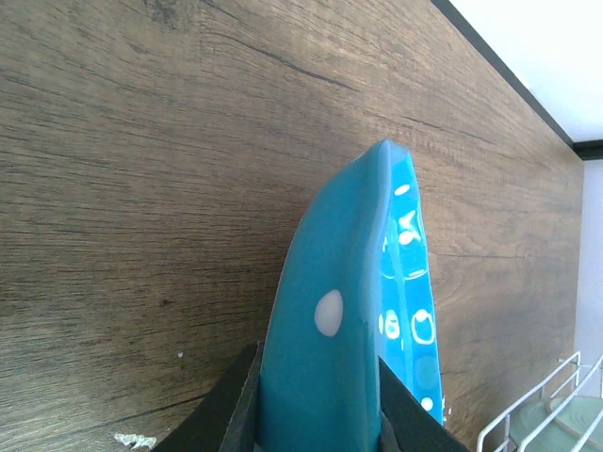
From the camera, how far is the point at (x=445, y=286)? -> 0.277 metres.
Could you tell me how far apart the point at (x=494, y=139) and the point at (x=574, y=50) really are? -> 0.134 metres.
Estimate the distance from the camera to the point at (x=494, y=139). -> 0.336 metres.
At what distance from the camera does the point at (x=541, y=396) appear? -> 0.482 metres.
